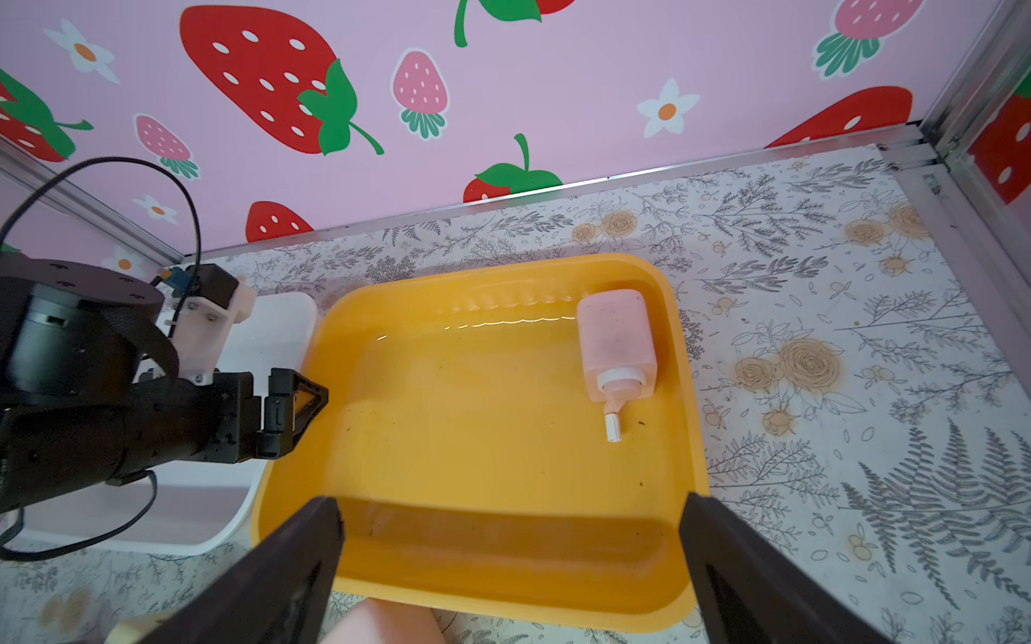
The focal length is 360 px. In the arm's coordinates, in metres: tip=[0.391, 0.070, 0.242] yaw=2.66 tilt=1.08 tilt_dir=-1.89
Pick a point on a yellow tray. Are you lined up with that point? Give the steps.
Yellow tray: pixel (506, 515)
Spot straight below the gripper: (598, 560)
Offset right in the image ≈ -0.073 m
Offset up in the image ≈ 0.030 m
Image right, in the arm's axes = (cos(yaw), sin(yaw)) = (cos(2.66), sin(2.66)) = (-0.886, 0.463)
Image up, in the arm's axes = (-sin(yaw), cos(yaw)) = (-0.463, -0.886)
Move = offset right × image right + offset up × image up = -0.073 × (-0.886, 0.463) + 0.030 × (-0.463, -0.886) = (0.051, -0.060) m
New position = tip + move = (0.391, 0.070) + (0.051, -0.060) = (0.442, 0.010) m
Distance to move = √(0.051² + (-0.060)²) = 0.079 m
Lined up (within 0.02 m)? 0.079 ≥ 0.02, so no
